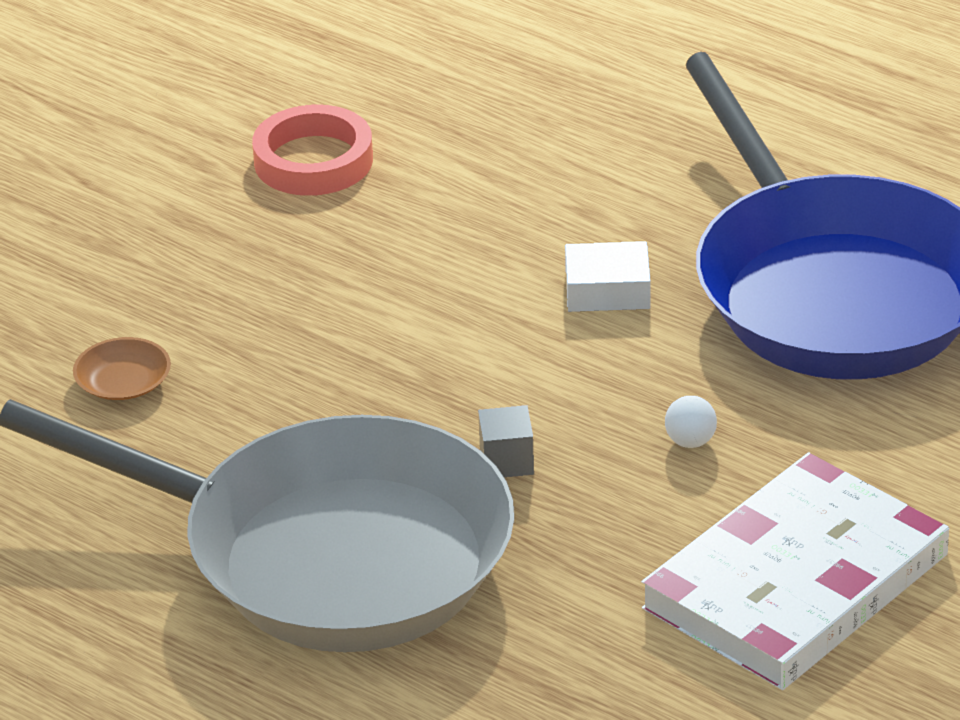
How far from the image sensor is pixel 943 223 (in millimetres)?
2849

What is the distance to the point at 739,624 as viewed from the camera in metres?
2.485

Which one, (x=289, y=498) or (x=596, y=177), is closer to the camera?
(x=289, y=498)

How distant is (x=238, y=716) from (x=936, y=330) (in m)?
0.678

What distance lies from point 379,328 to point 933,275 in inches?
17.80

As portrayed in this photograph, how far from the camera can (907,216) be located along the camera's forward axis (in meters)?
2.869

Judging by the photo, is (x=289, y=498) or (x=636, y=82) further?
(x=636, y=82)

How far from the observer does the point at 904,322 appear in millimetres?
2791

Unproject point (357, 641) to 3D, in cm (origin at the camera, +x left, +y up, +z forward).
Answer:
(8.7, -20.1, 249.5)

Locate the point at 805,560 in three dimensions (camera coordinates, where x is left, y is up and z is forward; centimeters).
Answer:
(-23.6, -14.6, 253.6)

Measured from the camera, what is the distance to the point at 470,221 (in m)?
2.926

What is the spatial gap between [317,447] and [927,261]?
54.8cm

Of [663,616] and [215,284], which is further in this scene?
[215,284]

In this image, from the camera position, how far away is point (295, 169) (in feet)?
9.687

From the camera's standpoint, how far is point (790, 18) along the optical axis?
10.353 feet

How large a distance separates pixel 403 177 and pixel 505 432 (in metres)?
0.404

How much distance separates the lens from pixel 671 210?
115.30 inches
